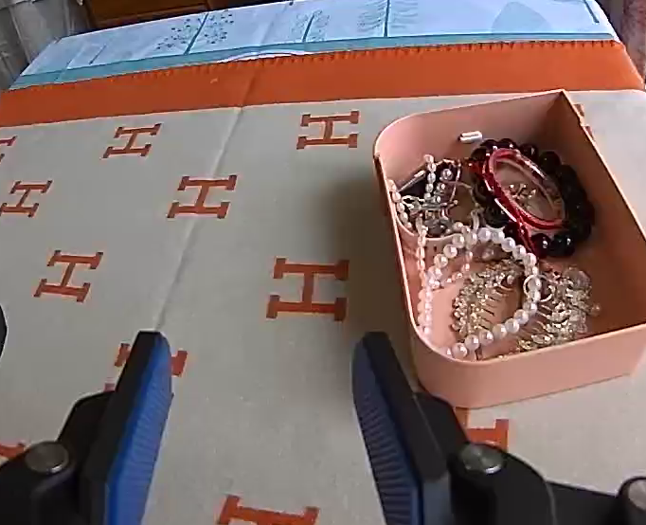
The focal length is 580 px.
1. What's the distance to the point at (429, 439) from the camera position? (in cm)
8.9 cm
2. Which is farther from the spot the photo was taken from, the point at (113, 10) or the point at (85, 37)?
The point at (113, 10)
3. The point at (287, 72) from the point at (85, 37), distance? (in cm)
33.7 cm
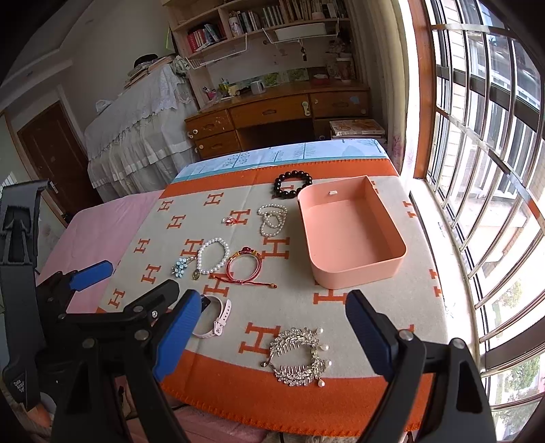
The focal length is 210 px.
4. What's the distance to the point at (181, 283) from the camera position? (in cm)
33.9 cm
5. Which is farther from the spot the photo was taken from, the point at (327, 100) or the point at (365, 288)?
The point at (327, 100)
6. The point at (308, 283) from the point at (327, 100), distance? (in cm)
107.6 cm
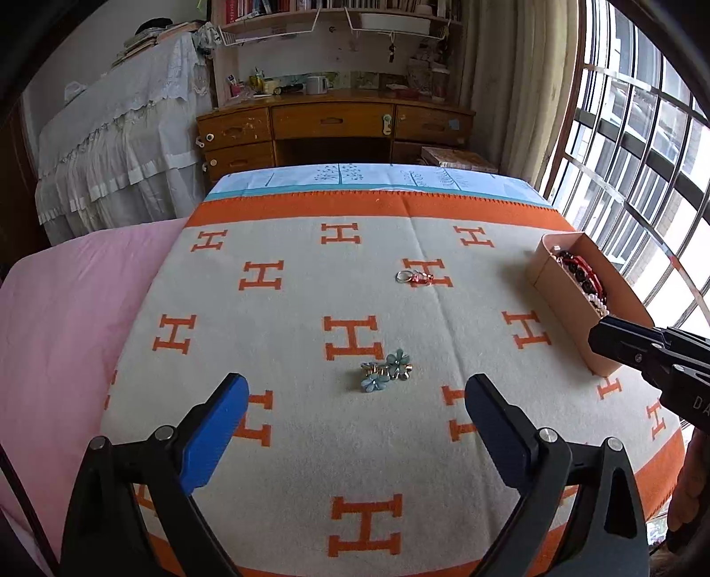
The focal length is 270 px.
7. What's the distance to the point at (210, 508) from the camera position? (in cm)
13.0 cm
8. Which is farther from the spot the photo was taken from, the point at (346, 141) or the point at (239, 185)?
The point at (346, 141)
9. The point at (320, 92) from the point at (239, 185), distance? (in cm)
85.0 cm
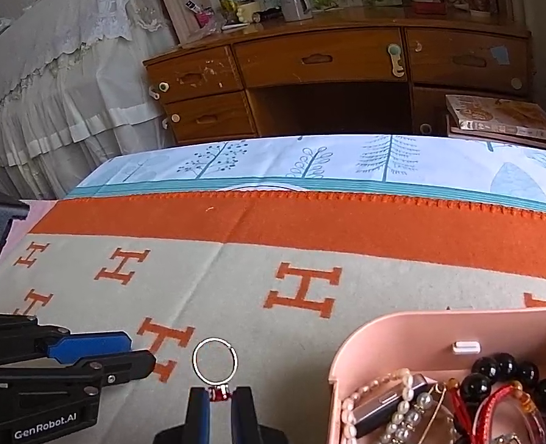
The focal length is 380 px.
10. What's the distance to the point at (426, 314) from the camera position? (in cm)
15.2 cm
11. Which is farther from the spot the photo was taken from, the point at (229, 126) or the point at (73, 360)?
The point at (229, 126)
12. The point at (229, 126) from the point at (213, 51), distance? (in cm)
26.7 cm
